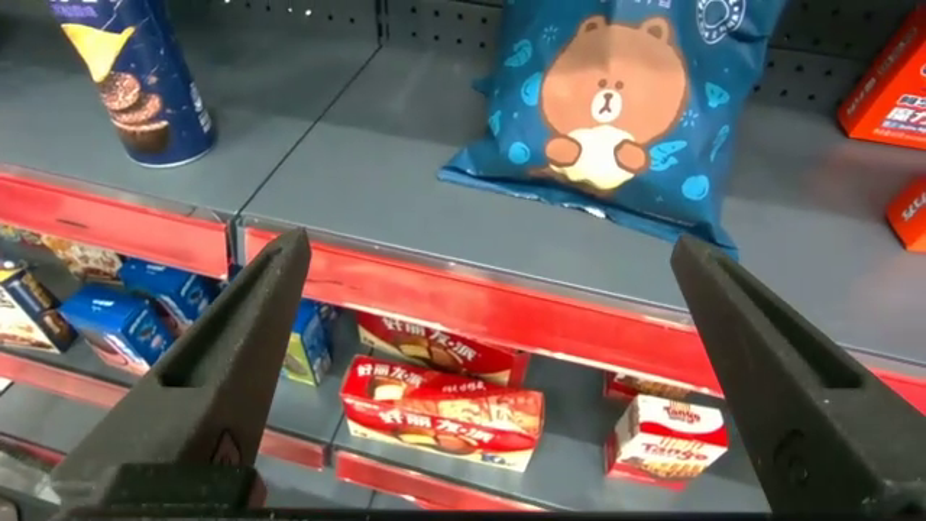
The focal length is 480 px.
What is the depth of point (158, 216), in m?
0.333
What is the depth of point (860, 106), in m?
0.454
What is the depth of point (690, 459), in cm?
54.7
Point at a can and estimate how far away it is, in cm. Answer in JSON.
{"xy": [138, 73], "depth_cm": 30.8}
